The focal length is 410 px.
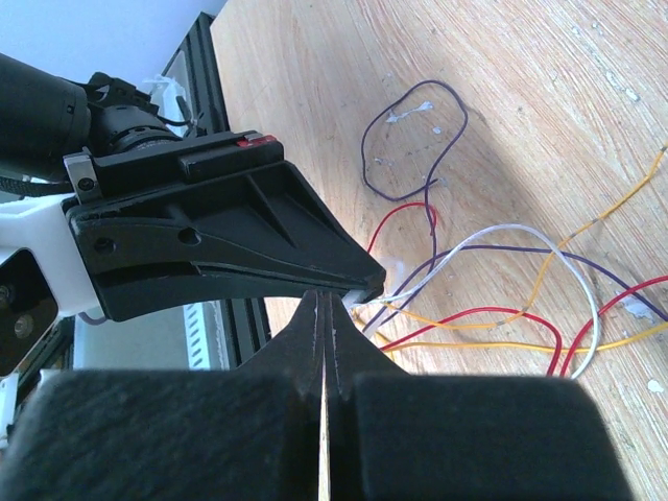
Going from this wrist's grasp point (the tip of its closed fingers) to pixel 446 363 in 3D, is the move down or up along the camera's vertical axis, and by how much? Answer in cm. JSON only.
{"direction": "down", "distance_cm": 4.8}

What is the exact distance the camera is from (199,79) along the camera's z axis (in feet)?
1.88

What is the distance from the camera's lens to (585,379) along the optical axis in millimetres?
195

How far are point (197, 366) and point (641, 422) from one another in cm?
37.5

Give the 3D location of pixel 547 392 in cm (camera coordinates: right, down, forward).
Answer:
(1.7, 1.2, 3.3)

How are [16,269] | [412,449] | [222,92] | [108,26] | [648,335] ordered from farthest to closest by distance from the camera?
[108,26] → [222,92] → [648,335] → [16,269] → [412,449]

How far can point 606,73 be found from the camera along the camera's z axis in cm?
21.5

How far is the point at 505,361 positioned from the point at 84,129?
0.817ft

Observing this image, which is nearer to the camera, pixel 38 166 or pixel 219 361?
pixel 38 166

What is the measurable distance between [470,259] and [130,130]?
201mm

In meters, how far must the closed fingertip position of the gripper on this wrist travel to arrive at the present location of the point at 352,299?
0.02

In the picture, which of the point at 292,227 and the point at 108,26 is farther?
the point at 108,26

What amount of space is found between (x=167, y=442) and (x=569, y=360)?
8.49 inches

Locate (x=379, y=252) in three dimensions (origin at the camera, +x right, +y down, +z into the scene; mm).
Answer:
(31, -1, 298)

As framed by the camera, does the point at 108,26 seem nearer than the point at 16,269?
No

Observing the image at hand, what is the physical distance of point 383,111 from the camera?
12.71 inches

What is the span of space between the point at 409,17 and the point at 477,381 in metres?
0.35

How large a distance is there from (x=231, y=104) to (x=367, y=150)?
260mm

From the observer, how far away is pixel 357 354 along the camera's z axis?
0.09 metres

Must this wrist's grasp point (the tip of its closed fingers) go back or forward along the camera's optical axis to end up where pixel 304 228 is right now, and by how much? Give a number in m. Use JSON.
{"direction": "forward", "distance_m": 0.030}

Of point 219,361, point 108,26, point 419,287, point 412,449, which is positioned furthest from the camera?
point 108,26

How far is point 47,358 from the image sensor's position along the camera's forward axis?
2.530 ft

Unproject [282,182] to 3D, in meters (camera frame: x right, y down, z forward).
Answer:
(-0.025, -0.033, 0.194)

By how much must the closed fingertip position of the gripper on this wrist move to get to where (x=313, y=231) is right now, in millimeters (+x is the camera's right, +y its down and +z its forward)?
(-4, -27, 29)

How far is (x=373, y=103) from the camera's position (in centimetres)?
33.2

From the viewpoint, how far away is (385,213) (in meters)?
0.30

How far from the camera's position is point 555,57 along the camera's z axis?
23.6 cm
